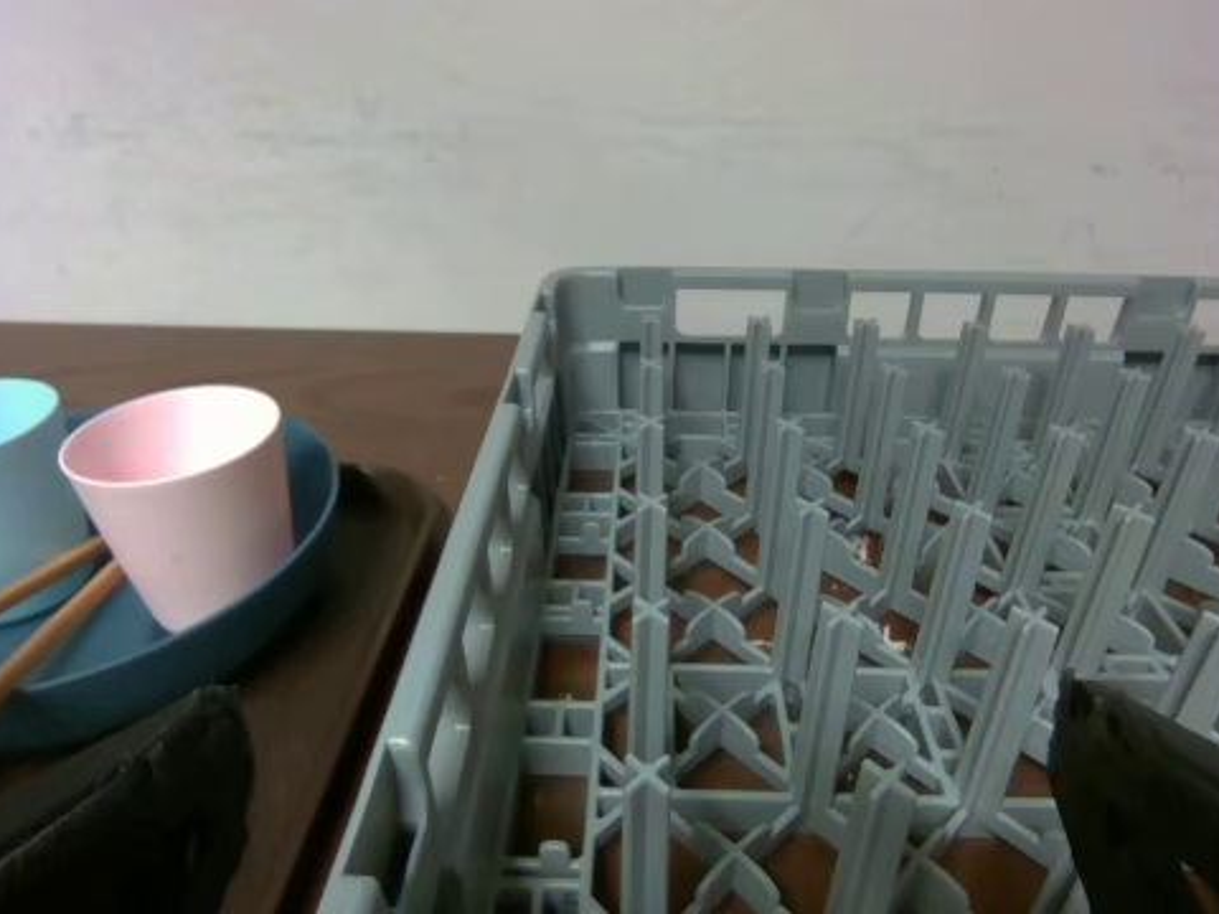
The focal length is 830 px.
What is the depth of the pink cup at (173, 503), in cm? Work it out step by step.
True size ~ 6.9 cm
Edge pixels: (109, 542), (281, 439)
Apparent size = sqrt((281 - 109)**2 + (542 - 439)**2) = 200 px
Depth = focal length * true size / apparent size = 830 * 6.9 / 200 = 28.6 cm
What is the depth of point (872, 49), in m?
0.51
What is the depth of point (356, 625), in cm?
34.0
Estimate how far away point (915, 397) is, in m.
0.45
